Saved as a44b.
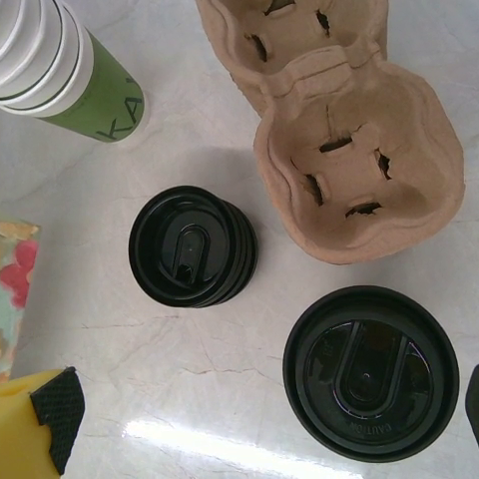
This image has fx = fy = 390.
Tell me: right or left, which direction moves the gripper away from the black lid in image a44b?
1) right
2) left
2
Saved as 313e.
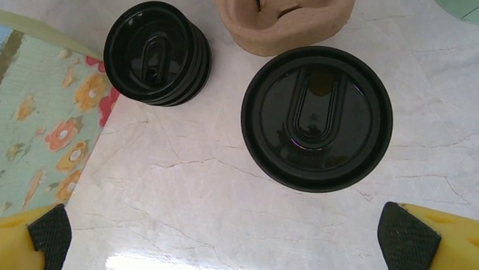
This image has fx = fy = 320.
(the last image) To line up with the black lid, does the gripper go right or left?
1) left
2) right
2
